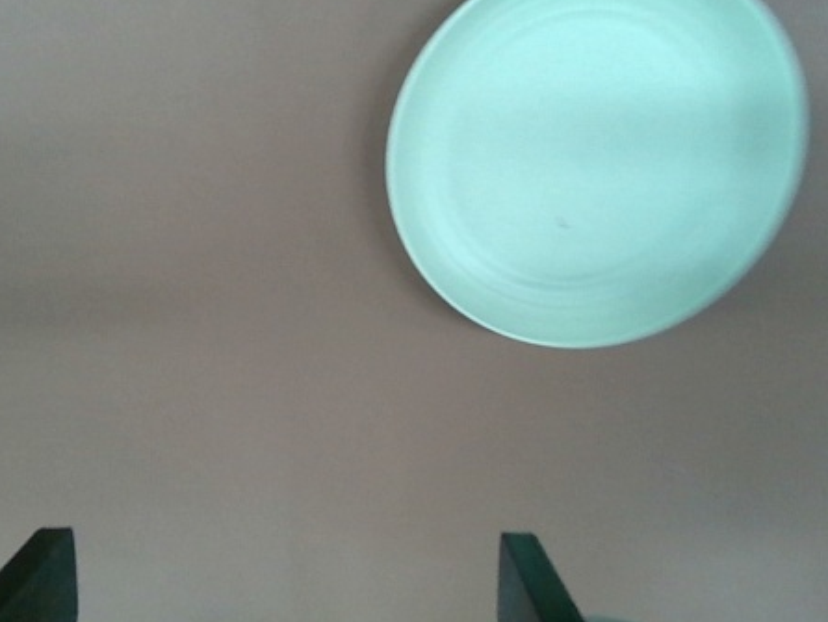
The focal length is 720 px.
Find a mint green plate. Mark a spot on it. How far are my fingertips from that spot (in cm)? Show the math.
Where the fingertips would meet: pixel (295, 548), depth ≈ 16.4 cm
Mint green plate: pixel (600, 121), depth ≈ 41.2 cm
Forward = object depth - fingertip depth = 41.2 - 16.4 = 24.8 cm
Right of the fingertips ≈ 15.9 cm
Down from the fingertips ≈ -15.5 cm
Total distance = √(forward² + right² + down²) = √(24.8² + 15.9² + (-15.5)²) = 33.3 cm
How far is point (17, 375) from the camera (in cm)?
50.4
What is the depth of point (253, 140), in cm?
43.2
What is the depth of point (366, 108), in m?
0.421
